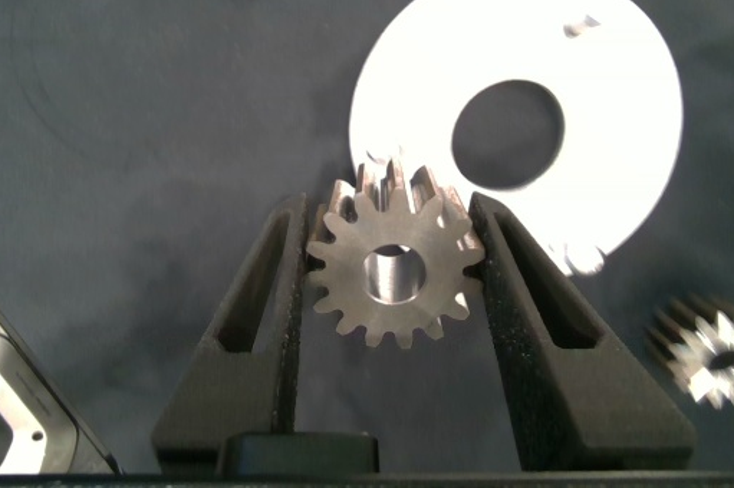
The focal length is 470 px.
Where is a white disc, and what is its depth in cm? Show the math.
Pixel: (543, 27)
Endpoints: (389, 26), (670, 171)
Span in pixels = √((670 - 389)² + (171 - 26)²) = 316 px
Physical span ≈ 13.6 cm
Depth = focal length · physical span / span in pixels = 470 · 13.6 / 316 = 20.2 cm
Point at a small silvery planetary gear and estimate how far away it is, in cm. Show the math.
Pixel: (392, 241)
Endpoints: (307, 246), (481, 260)
Span in pixels = √((481 - 307)² + (260 - 246)²) = 175 px
Physical span ≈ 3.9 cm
Depth = focal length · physical span / span in pixels = 470 · 3.9 / 175 = 10.5 cm
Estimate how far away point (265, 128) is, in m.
0.224
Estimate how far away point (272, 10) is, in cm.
21.0
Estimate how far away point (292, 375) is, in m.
0.083
